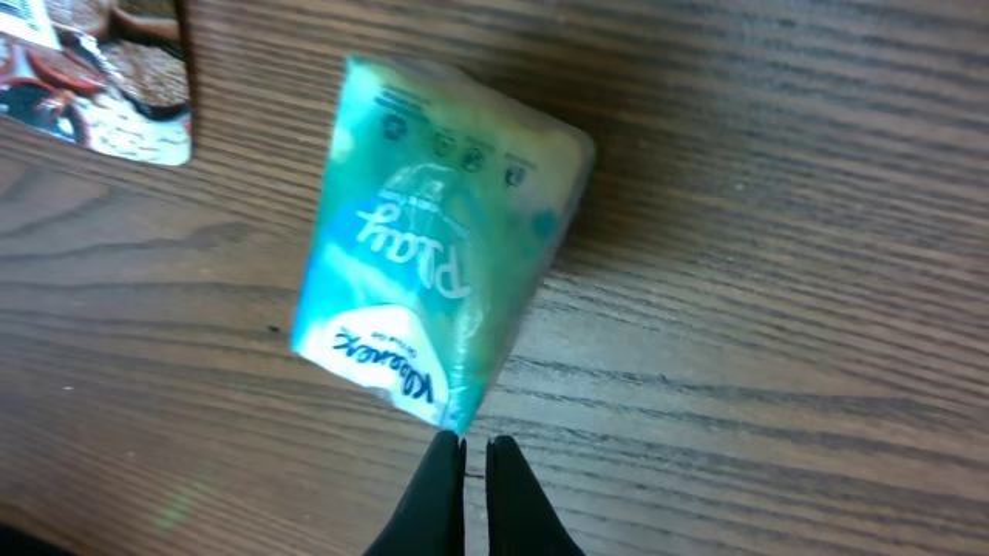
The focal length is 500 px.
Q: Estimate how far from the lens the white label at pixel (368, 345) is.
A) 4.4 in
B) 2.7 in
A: A)
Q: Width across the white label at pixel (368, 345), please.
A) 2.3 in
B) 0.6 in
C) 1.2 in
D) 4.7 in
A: C)
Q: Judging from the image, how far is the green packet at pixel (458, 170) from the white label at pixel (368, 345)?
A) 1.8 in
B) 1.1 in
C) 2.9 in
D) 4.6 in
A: A)
